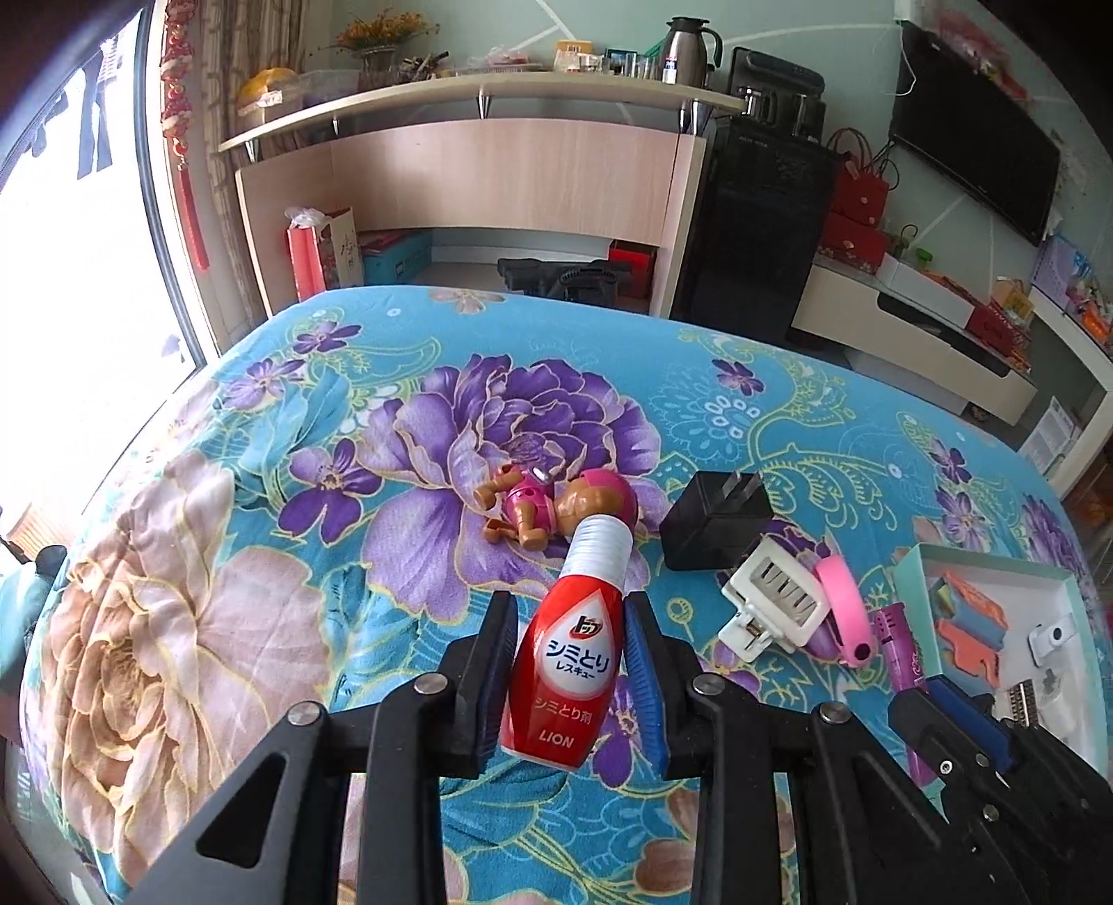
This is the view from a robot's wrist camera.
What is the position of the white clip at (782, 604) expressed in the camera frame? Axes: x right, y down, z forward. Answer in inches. (4.1, 2.2, 7.2)
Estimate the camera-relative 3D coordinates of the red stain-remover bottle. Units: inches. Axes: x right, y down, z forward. (0.0, 1.7, 4.0)
